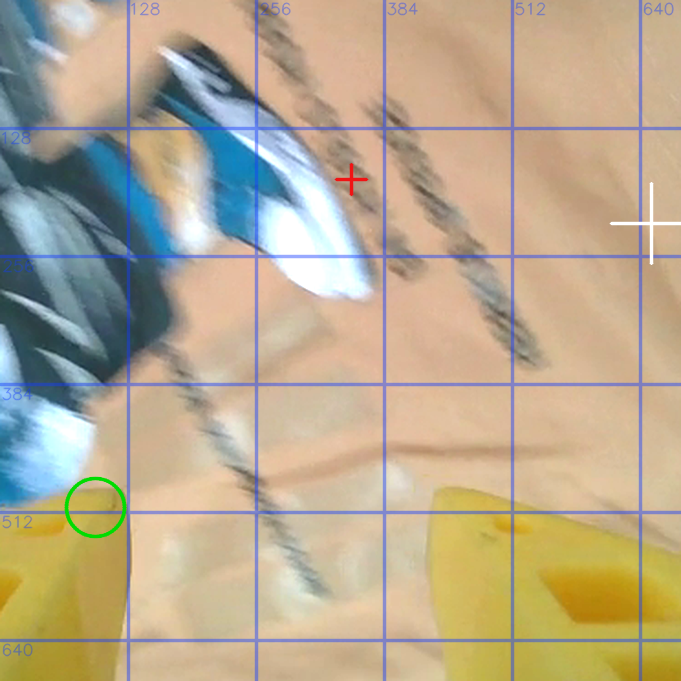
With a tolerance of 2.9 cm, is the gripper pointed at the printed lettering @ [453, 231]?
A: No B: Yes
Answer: A
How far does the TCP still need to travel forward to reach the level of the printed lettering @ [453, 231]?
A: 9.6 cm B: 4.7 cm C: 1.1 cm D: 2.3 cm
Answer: A
